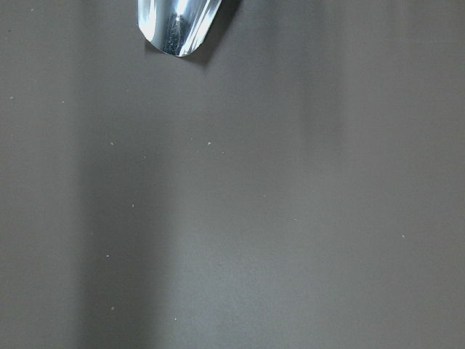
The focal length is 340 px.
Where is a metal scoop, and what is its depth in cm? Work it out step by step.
Position in the image: (178, 25)
Endpoints: (139, 28), (209, 28)
Size in pixels = 209 − 139 = 70 px
Actual size ≈ 7.2 cm
Distance from the camera = focal length × actual size ÷ size in pixels = 340 × 7.2 ÷ 70 = 35.0 cm
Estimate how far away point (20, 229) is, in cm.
35.7
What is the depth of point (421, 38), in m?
0.353
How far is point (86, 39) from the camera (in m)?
0.356
